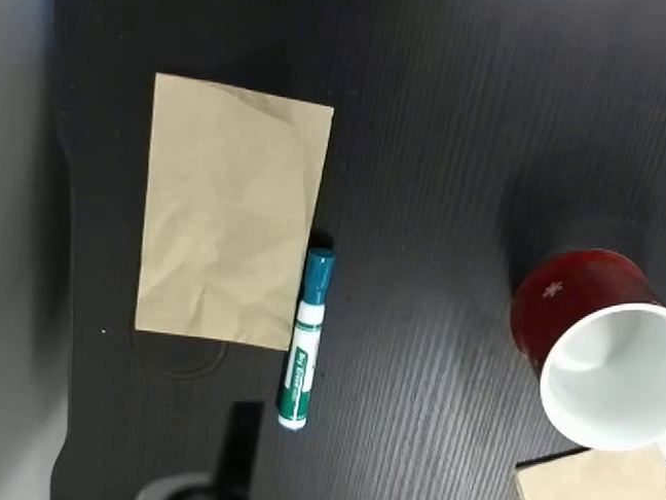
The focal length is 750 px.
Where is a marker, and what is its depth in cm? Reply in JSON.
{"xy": [299, 376], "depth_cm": 51.4}
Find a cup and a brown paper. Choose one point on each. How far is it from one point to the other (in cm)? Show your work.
Cup: pixel (614, 350), depth ≈ 50.6 cm
Brown paper: pixel (239, 139), depth ≈ 46.3 cm
Difference in the image plane ≈ 27.8 cm
Depth difference = 50.6 − 46.3 = 4.3 cm
Distance = √(difference in the image plane² + depth difference²) = √(27.8² + 4.3²) = 28.1 cm
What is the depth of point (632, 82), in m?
0.442
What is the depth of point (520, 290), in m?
0.496
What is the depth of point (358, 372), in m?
0.533
